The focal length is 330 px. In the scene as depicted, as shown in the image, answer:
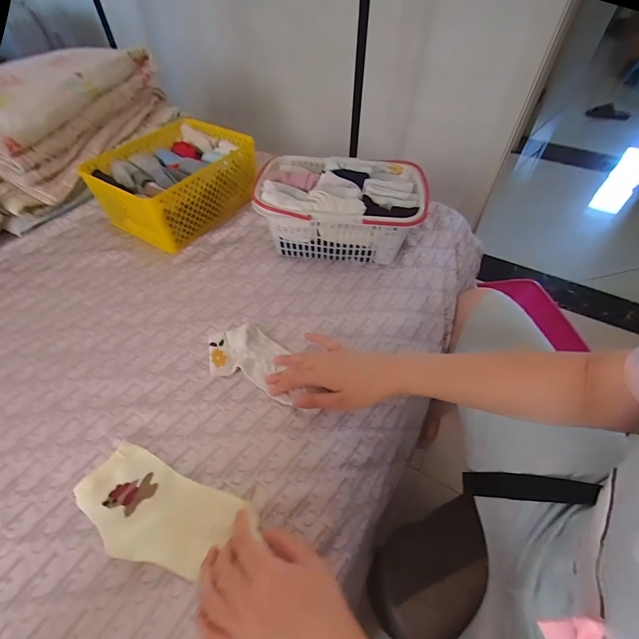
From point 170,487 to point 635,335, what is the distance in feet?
4.691

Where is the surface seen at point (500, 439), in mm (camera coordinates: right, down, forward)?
(258, 172, 472)

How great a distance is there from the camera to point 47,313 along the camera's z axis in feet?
1.710

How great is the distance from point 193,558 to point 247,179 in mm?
636

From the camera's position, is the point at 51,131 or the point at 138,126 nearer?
the point at 51,131

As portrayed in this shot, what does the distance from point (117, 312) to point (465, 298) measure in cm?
59.7

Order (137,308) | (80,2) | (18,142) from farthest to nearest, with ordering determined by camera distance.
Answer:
(80,2) > (18,142) > (137,308)

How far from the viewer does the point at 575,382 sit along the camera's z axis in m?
0.338

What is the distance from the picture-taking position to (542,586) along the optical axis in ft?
1.065

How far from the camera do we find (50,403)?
1.393 ft

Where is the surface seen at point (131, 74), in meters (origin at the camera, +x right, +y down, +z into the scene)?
(-0.437, -0.570, 0.768)

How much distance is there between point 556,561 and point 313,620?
0.247 meters

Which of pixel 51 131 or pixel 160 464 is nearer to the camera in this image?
pixel 160 464

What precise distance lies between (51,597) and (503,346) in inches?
25.19

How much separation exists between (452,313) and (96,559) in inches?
22.97

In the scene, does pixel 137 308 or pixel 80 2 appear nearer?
pixel 137 308

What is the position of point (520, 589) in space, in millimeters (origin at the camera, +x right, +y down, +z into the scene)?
(212, 285, 348)

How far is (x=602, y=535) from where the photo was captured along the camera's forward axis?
0.224 metres

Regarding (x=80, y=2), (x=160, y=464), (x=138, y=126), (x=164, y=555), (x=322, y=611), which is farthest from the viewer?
(x=80, y=2)

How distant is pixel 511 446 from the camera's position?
1.508ft

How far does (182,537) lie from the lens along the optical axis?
0.330 metres

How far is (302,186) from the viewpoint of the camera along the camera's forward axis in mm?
552

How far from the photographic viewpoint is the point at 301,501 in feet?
1.211
